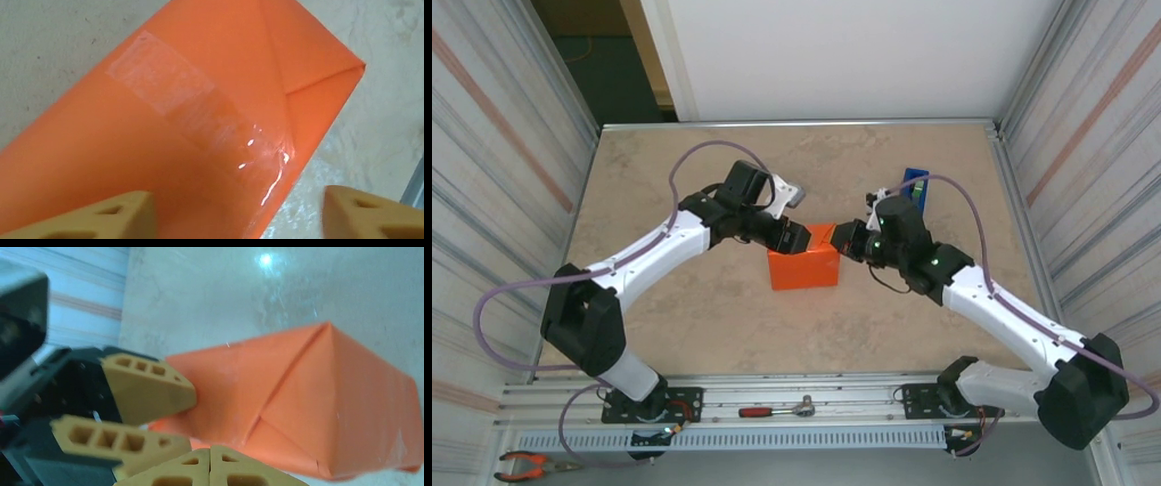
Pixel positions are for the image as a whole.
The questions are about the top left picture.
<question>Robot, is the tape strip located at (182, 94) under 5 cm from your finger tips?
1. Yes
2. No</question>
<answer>1</answer>
